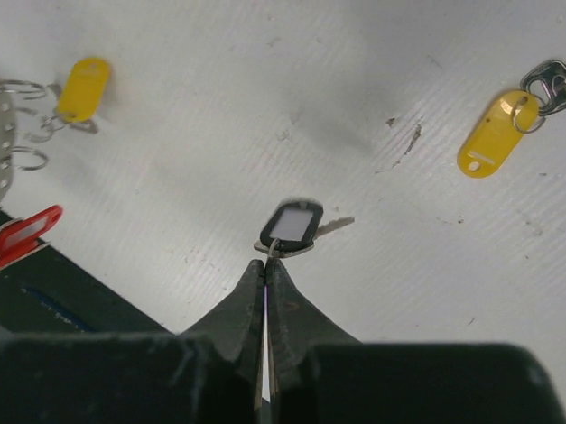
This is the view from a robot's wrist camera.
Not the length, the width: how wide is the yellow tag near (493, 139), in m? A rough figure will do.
0.02
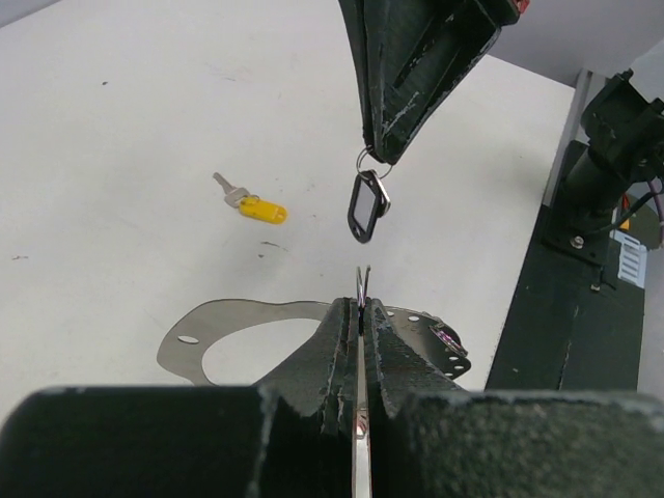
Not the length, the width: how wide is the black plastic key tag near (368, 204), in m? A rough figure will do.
0.02
